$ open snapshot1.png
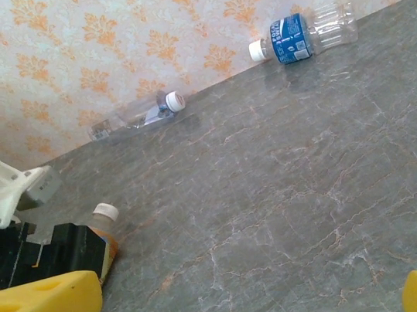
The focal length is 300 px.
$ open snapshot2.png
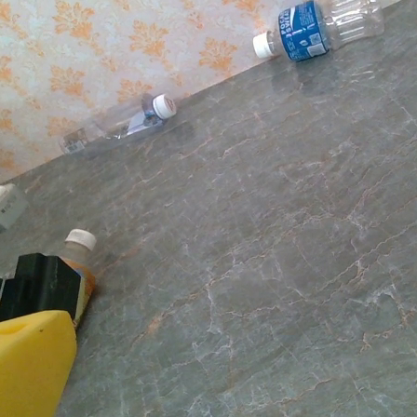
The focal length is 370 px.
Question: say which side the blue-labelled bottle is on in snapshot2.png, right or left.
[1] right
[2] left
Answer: [1]

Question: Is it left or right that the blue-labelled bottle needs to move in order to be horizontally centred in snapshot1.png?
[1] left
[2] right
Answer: [1]

